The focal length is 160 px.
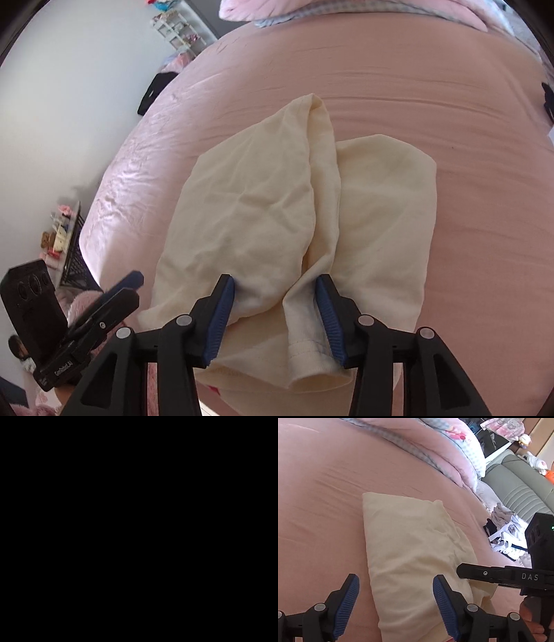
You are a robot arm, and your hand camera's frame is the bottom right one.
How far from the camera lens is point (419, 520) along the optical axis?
0.201 meters

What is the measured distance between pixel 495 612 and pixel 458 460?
2.385 feet

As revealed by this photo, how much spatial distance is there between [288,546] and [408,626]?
14.6cm

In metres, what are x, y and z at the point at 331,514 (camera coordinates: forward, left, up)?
(0.192, 0.116, 0.022)

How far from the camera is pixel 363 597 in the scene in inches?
5.66

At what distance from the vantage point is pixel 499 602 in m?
0.292

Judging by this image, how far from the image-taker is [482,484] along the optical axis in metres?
1.274

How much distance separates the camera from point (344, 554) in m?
0.167

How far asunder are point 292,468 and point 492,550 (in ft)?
1.907

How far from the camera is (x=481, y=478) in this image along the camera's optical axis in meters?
1.536

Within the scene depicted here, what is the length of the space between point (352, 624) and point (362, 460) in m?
0.395

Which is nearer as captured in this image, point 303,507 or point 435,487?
point 303,507

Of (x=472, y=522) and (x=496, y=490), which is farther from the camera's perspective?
(x=496, y=490)

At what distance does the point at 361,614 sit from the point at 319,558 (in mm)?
75

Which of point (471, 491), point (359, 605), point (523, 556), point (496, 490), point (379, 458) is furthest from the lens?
point (496, 490)

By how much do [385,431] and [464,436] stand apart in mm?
431

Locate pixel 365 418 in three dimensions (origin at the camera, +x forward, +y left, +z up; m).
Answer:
(0.578, 0.224, 0.547)

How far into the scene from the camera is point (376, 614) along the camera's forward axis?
13.8cm

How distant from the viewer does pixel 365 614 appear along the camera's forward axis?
132mm

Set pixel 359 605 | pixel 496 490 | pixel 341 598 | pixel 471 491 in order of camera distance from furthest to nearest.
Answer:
pixel 496 490 → pixel 471 491 → pixel 359 605 → pixel 341 598

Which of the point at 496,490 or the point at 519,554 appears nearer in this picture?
the point at 519,554

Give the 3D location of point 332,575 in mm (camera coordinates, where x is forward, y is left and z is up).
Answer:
(140, 86, -47)

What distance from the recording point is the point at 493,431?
1588 mm
